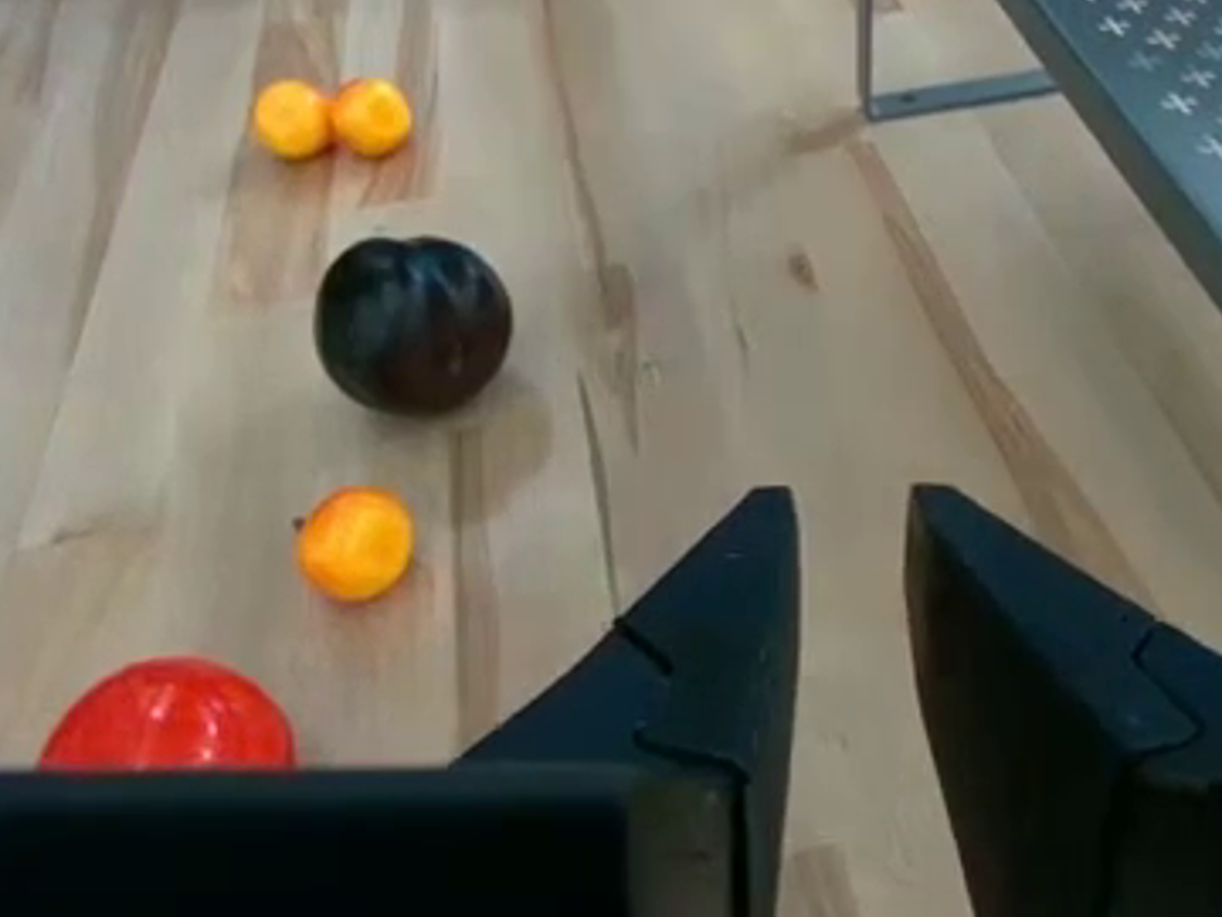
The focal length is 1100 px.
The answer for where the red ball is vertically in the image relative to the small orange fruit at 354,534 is down.
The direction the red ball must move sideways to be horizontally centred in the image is right.
